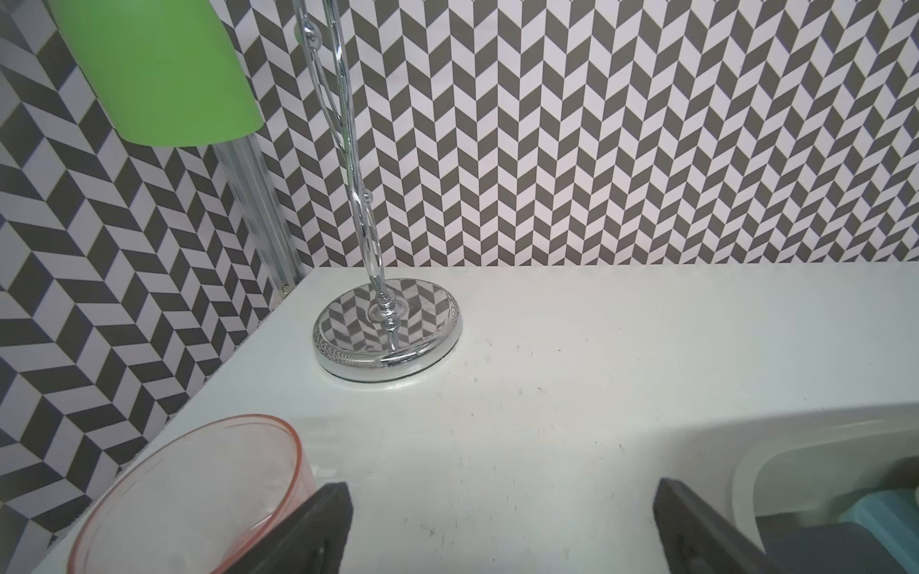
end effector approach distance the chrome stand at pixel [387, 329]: 198 millimetres
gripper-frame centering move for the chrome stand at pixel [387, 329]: Left 83 millimetres, then down 76 millimetres
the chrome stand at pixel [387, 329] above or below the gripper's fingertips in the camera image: Above
